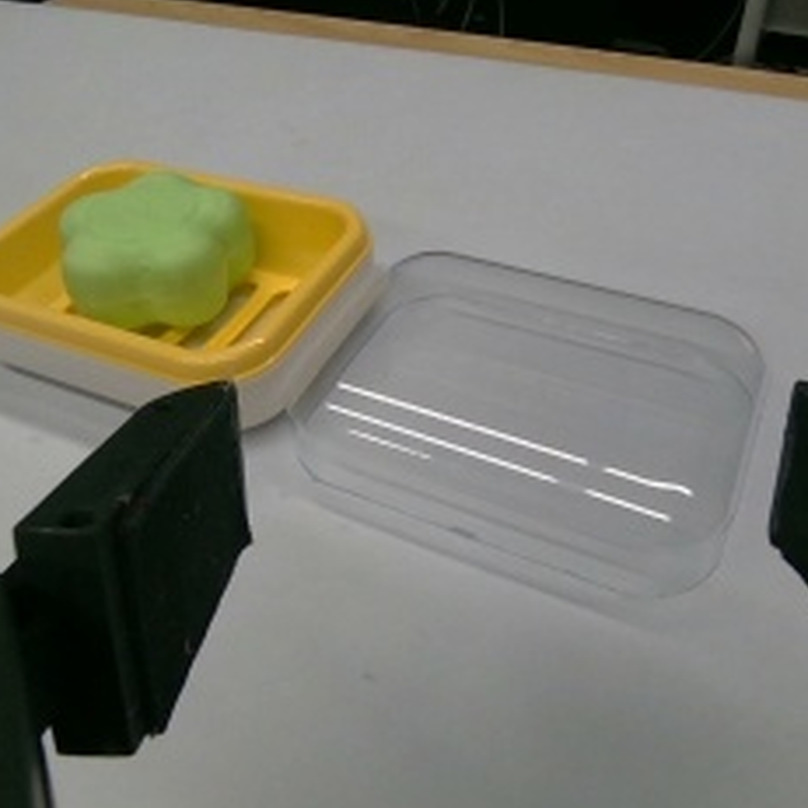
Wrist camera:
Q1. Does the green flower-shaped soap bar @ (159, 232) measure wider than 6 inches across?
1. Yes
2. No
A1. 2. No

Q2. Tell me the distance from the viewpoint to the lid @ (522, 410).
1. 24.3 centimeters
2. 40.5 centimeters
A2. 1. 24.3 centimeters

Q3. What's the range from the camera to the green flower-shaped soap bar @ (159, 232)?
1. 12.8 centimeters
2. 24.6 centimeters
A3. 2. 24.6 centimeters

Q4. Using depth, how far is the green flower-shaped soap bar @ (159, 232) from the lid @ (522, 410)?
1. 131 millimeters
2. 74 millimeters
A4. 1. 131 millimeters

